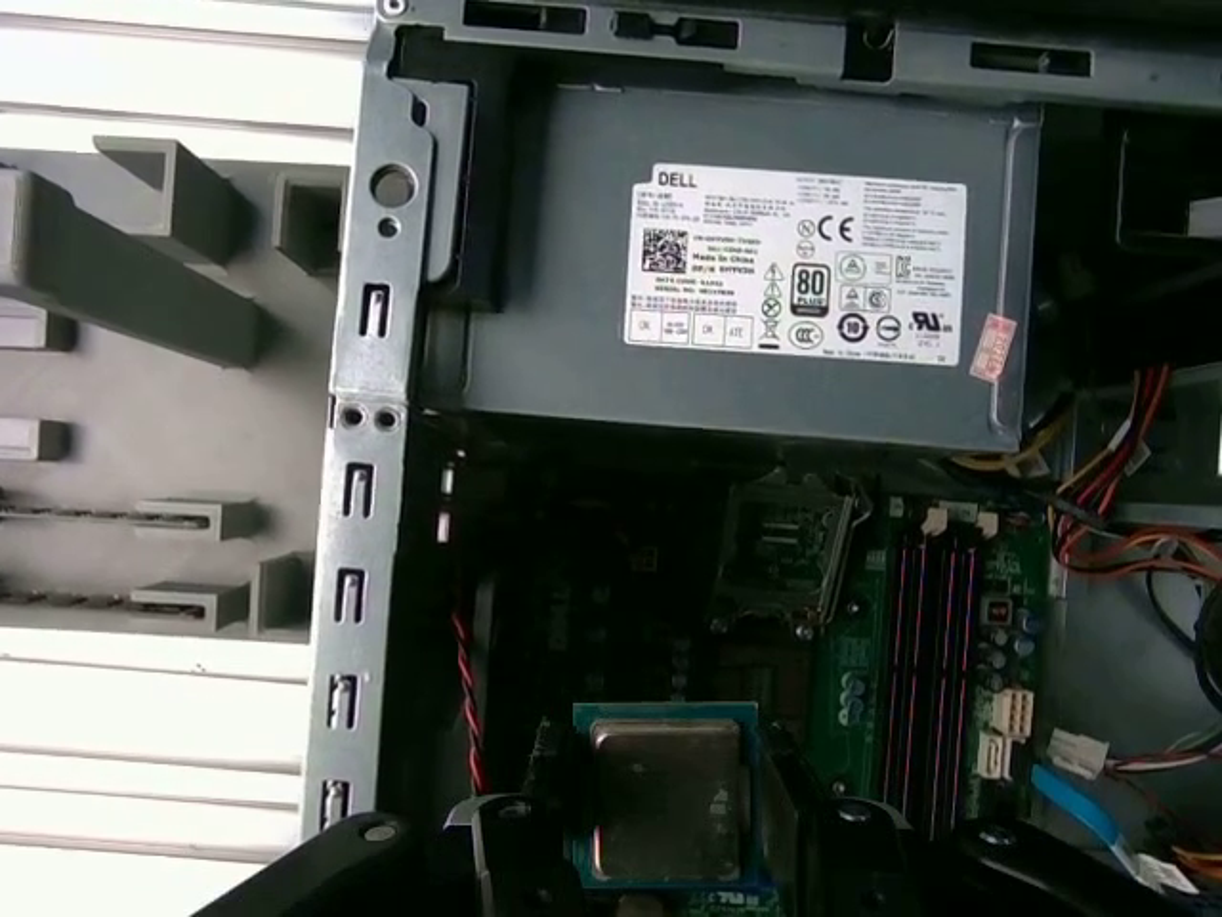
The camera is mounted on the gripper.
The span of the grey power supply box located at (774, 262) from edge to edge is 7.9 cm.
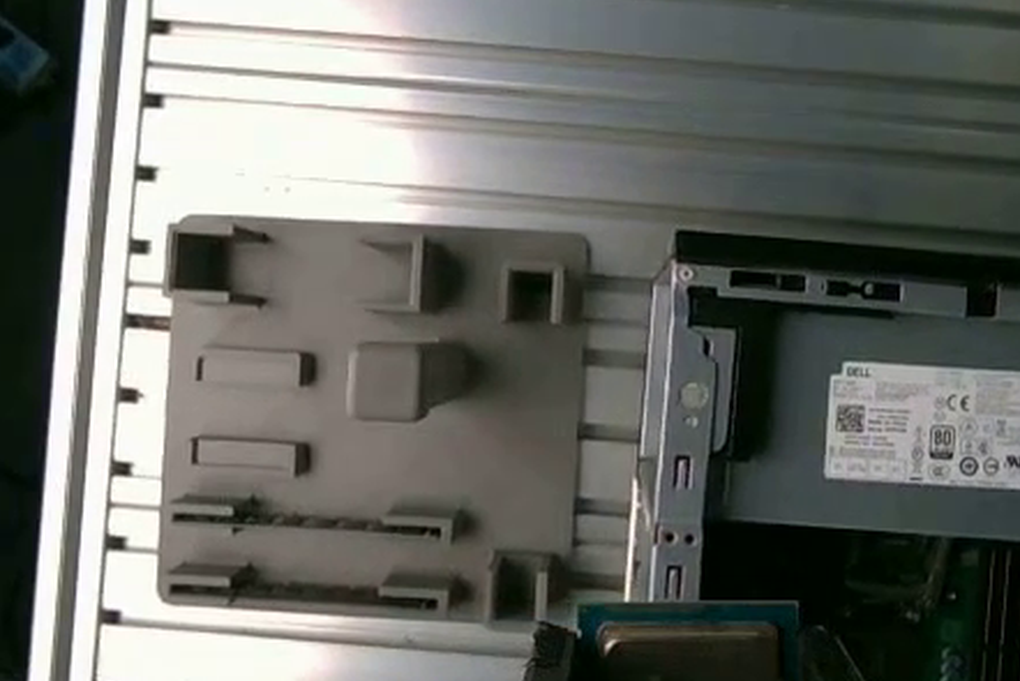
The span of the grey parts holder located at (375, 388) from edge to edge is 21.5 cm.
